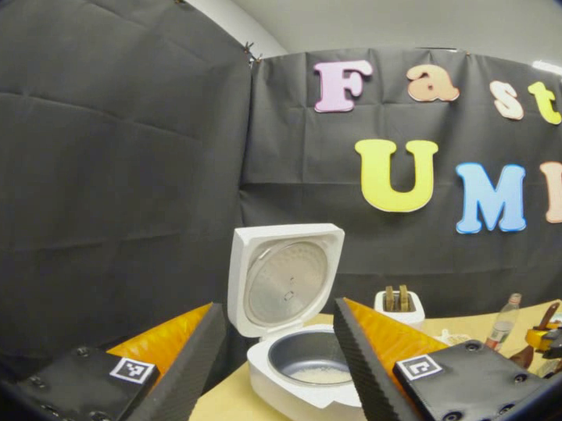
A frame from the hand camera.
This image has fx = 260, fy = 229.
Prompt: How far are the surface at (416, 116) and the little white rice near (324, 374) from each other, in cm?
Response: 111.4 cm

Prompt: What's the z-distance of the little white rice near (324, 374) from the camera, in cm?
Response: 45.8 cm

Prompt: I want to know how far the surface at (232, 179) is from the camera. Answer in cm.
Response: 106.2 cm

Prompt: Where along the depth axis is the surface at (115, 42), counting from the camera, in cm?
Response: 48.2 cm

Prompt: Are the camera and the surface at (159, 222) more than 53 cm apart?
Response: yes

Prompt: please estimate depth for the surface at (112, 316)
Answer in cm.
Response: 54.5 cm

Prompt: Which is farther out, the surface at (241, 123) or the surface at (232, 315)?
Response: the surface at (241, 123)

